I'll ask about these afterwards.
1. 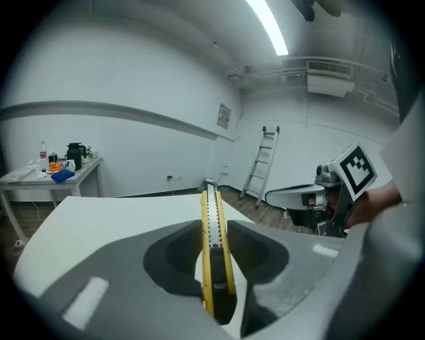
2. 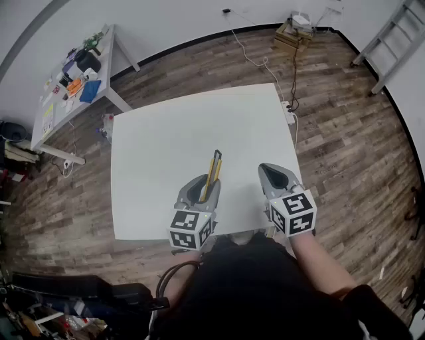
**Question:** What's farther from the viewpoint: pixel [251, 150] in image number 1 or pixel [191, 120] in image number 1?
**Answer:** Pixel [251, 150] in image number 1 is the more distant one.

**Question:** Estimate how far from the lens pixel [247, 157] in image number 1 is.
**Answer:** Roughly 2.48 meters from the viewpoint.

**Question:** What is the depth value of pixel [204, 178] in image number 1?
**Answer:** It's about 2.42 meters away.

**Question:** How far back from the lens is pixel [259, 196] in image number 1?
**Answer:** Roughly 2.04 meters.

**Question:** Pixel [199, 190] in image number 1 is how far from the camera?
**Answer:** I'd estimate 1.93 meters.

